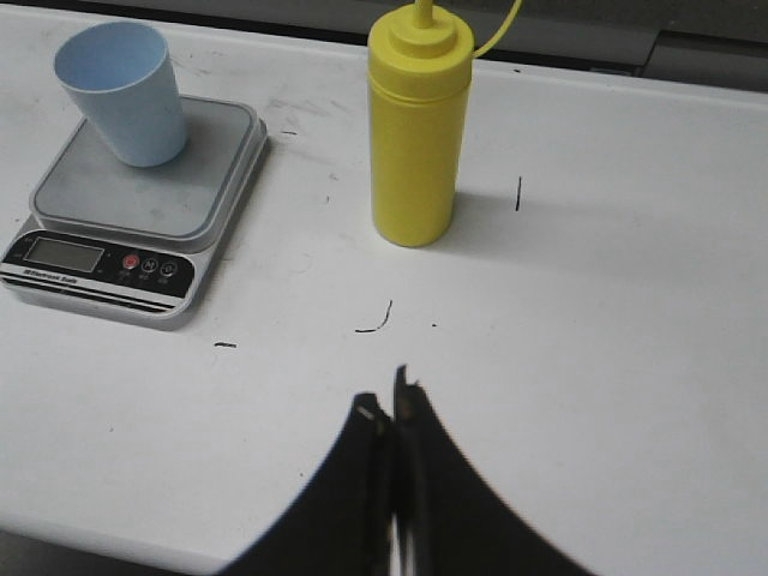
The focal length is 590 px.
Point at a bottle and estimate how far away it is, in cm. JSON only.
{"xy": [420, 42], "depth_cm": 31.8}
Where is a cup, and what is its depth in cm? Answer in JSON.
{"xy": [113, 69], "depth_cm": 42.6}
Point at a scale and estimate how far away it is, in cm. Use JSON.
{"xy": [121, 240], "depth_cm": 43.4}
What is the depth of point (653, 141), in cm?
51.3
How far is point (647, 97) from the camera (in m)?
0.543
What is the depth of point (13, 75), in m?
0.573
